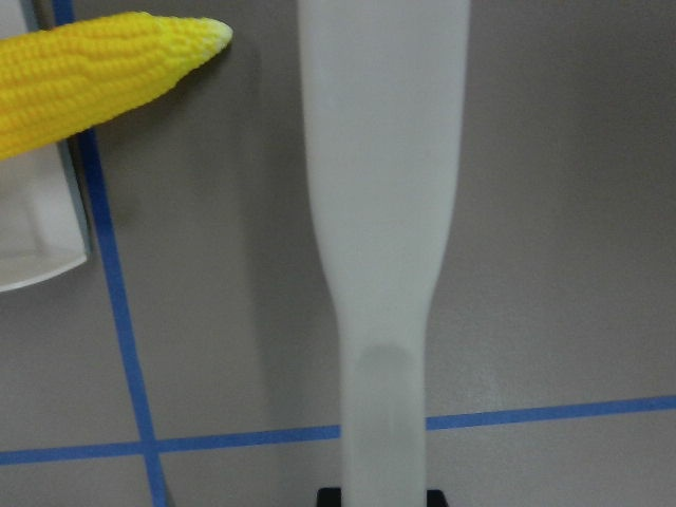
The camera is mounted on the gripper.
Tell me if the surface at x=587, y=214 is beyond 40cm from the camera. Return JSON. -> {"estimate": false}
Who's farther from the camera here, the surface at x=182, y=55 or the surface at x=511, y=372? Return JSON. -> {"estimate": "surface at x=511, y=372"}
How long would a straight line from the surface at x=98, y=166 to the surface at x=511, y=372 be in cm? Return JSON. -> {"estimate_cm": 27.8}
How far does the surface at x=98, y=166 lie from the point of view of this shot in cm? Return JSON. -> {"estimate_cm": 27.0}
Measure how far the surface at x=552, y=289 and the surface at x=587, y=214 are from each other. I need it in cm. Return JSON. -> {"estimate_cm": 4.9}
